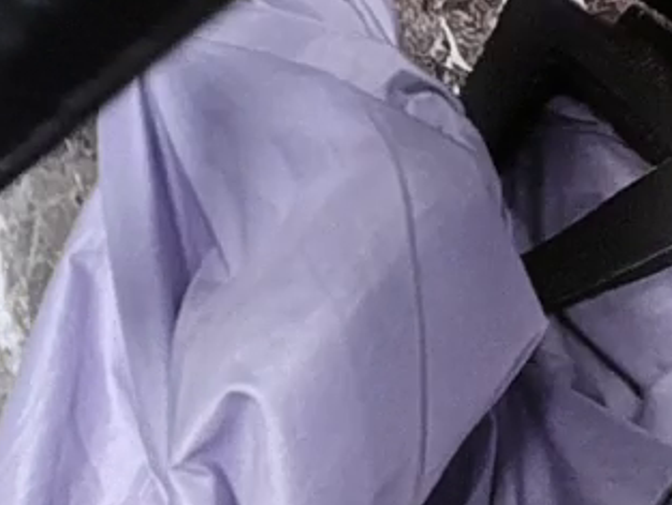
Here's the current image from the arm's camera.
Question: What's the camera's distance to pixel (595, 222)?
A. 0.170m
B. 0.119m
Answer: B

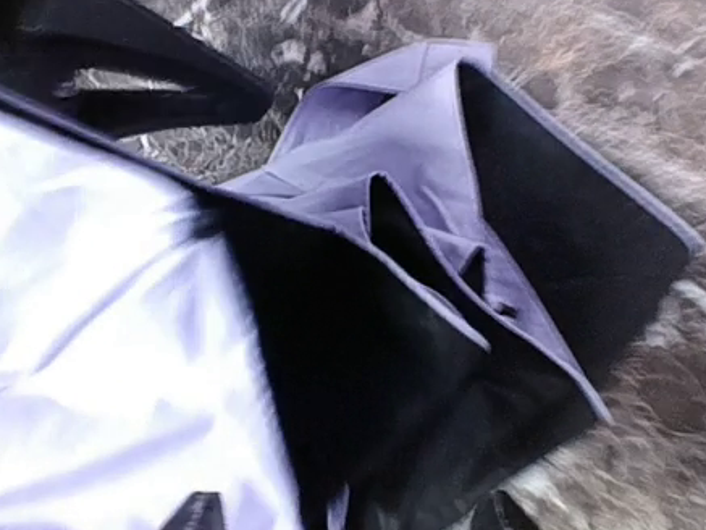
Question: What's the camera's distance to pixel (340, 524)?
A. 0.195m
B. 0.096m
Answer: A

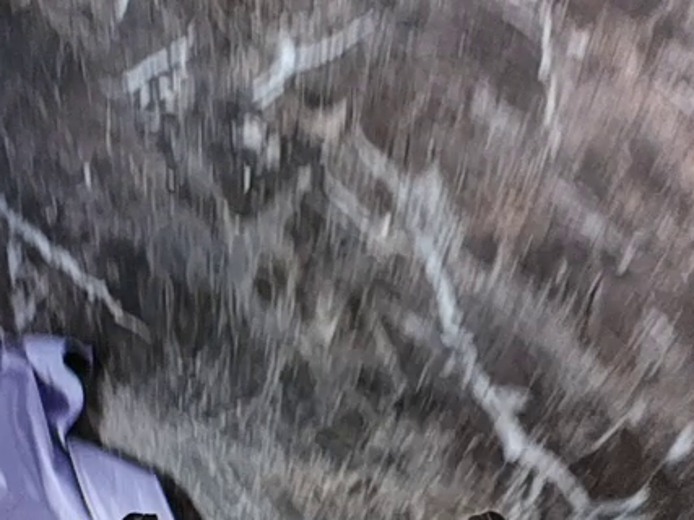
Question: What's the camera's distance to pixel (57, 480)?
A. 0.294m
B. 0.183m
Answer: B

